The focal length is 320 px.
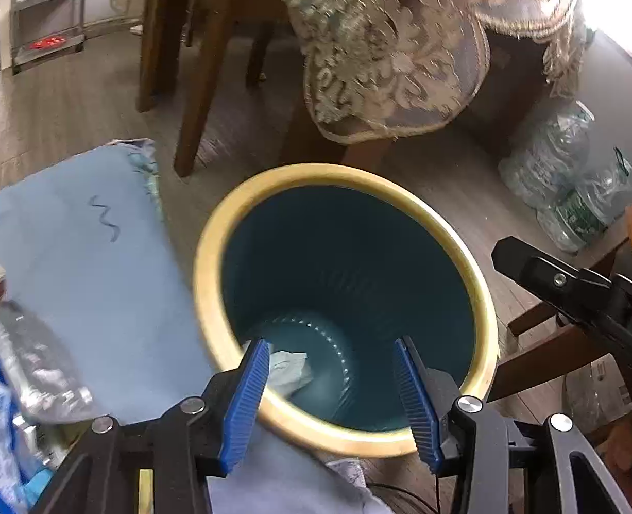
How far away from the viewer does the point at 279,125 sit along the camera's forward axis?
810 millimetres

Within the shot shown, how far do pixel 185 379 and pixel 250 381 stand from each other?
11.5 cm

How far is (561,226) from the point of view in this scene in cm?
97.4

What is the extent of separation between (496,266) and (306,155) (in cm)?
29.0

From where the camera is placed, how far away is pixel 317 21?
0.27 m

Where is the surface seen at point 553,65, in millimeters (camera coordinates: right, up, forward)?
(684, 577, 602)

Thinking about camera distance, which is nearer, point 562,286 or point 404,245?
point 562,286

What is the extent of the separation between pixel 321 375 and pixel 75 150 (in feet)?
2.36

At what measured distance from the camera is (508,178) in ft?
3.55

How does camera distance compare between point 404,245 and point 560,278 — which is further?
point 404,245

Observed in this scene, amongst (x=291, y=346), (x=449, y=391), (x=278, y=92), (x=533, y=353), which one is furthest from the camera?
(x=278, y=92)

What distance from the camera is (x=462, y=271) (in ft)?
0.97

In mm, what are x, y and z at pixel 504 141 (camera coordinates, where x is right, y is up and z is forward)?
(818, 519, 1152)

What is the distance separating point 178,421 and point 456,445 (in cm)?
6.8

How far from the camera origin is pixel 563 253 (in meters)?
0.97

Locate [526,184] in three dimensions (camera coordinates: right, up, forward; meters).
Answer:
(0.823, 0.296, 1.025)

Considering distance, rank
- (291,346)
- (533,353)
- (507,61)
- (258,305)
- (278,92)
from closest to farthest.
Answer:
(533,353)
(258,305)
(291,346)
(278,92)
(507,61)

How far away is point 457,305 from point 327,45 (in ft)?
0.97

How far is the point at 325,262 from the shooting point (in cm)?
38.7

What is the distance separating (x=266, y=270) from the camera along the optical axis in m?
0.35

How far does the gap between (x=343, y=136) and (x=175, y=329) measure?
0.25m

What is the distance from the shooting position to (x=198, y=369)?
0.609 ft

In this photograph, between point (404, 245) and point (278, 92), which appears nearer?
point (404, 245)
